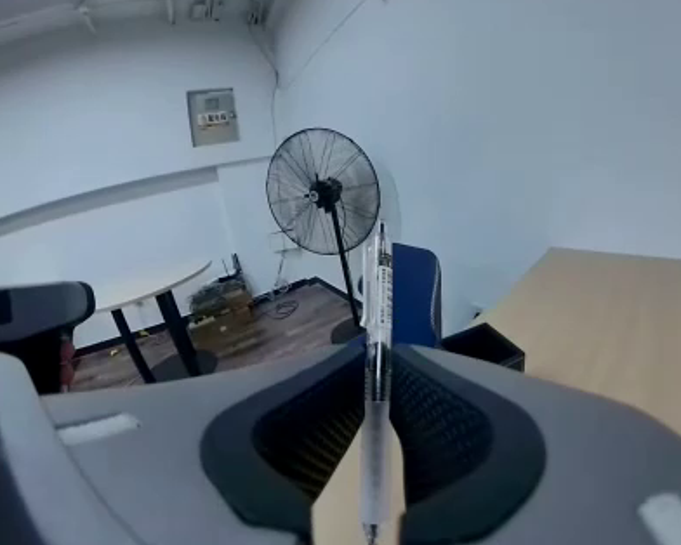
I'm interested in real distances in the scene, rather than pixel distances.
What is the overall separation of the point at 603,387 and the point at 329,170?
1504mm

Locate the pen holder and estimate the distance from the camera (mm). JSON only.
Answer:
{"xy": [485, 344], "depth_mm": 350}

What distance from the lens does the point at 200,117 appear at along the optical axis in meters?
2.127

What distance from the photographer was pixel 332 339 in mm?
1902

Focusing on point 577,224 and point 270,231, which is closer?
point 577,224

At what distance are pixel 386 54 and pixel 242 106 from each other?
181.3cm

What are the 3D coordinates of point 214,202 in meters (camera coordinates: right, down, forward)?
(-1.258, -0.648, 2.469)

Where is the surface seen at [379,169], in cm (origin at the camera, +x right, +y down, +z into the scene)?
(21.8, -59.2, 142.4)

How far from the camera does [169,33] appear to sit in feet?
5.601

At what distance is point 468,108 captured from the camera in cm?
81.6

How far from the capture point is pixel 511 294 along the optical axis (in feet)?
1.907

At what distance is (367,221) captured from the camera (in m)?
1.550

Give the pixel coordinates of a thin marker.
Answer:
(379, 374)

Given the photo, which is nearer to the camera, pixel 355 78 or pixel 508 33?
pixel 508 33

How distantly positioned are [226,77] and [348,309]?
2.529m

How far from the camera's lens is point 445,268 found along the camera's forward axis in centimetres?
126.5

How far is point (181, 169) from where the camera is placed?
2.193 metres

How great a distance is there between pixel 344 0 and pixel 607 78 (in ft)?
5.065
